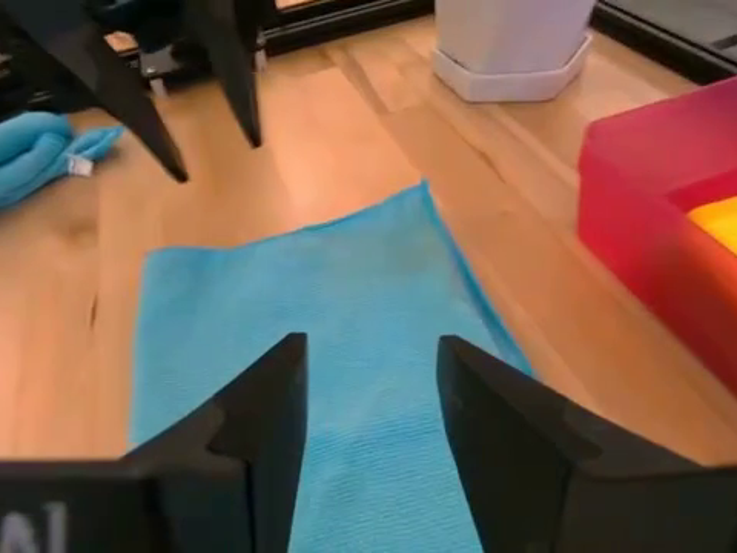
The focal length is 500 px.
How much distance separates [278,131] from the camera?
1.390 feet

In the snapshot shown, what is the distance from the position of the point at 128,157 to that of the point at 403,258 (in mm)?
269

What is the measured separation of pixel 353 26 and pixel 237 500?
0.557 m

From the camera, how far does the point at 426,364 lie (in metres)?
0.262

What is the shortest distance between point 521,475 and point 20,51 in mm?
198

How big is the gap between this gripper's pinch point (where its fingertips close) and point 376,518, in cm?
13.4

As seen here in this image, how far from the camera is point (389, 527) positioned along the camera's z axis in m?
0.211

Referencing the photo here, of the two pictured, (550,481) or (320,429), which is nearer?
(550,481)

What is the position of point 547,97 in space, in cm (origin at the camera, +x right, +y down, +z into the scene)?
(14.5, -14.6, 41.6)

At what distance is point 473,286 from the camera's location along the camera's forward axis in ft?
0.962

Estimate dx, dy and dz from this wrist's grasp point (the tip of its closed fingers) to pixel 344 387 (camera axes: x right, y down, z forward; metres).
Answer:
(-0.016, 0.038, 0.146)

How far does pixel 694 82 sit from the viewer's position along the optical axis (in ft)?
1.362

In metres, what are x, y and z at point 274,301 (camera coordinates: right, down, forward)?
(-0.057, 0.015, 0.298)

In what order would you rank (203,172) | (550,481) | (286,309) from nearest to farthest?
(550,481) < (286,309) < (203,172)

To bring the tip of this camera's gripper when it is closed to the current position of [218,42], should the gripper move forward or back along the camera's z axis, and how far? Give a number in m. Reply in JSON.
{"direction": "forward", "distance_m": 0.048}

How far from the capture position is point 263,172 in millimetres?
387

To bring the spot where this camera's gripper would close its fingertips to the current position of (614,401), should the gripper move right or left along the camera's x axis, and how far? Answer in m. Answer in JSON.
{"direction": "right", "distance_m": 0.112}

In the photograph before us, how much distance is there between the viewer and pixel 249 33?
7.55 inches

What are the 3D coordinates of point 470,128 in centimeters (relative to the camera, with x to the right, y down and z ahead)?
(8.0, -11.7, 40.2)

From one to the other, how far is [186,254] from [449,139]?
21.7 centimetres

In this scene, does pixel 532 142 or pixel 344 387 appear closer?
pixel 344 387

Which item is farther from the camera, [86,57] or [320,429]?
[320,429]

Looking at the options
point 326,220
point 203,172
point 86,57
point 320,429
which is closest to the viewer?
point 86,57

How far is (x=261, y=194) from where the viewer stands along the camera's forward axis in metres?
0.368

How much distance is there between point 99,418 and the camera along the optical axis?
9.99 inches

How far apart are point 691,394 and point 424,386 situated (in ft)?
0.406

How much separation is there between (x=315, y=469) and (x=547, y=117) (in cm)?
32.1
